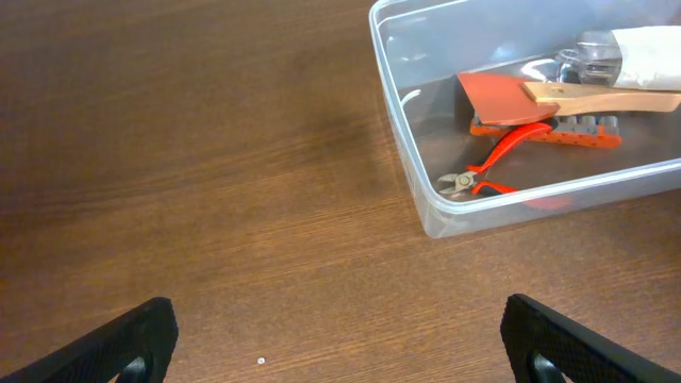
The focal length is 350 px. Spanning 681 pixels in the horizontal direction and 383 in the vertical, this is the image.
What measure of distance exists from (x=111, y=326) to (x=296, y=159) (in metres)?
0.271

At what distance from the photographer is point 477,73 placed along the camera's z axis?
339mm

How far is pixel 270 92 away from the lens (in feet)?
1.235

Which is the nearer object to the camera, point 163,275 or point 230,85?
point 163,275

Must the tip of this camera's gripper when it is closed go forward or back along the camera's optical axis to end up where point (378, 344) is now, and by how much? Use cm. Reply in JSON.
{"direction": "forward", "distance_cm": 16.7}

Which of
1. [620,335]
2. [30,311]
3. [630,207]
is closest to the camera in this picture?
[620,335]

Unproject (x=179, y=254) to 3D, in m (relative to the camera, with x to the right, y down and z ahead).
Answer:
(-0.148, 0.056, 0.312)

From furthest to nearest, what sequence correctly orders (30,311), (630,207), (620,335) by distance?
(30,311) > (630,207) > (620,335)

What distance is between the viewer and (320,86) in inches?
14.59

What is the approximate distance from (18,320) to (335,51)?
40.1 cm

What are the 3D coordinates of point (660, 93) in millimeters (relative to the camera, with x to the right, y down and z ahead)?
(265, -83, 286)

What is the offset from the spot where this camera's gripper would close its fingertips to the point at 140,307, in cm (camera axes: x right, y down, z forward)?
(-4.8, -0.6, -1.2)

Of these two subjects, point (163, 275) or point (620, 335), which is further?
point (163, 275)

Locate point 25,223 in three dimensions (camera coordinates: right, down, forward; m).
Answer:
(-0.323, 0.032, 0.347)

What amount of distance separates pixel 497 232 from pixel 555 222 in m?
0.049

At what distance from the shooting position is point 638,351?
0.787 ft

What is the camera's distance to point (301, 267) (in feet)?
0.963

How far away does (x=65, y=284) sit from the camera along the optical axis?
0.314 m

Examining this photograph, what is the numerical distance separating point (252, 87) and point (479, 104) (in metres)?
0.237

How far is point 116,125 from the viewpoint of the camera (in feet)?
1.266

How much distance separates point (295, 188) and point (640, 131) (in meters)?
0.315

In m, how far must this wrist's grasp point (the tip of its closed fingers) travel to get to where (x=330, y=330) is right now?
0.191

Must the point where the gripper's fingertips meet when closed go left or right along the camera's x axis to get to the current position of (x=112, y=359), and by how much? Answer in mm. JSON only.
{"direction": "left", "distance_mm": 46}

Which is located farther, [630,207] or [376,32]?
[630,207]

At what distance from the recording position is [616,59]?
11.28 inches

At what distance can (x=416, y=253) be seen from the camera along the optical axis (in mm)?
286

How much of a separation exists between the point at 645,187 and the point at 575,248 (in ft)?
0.210
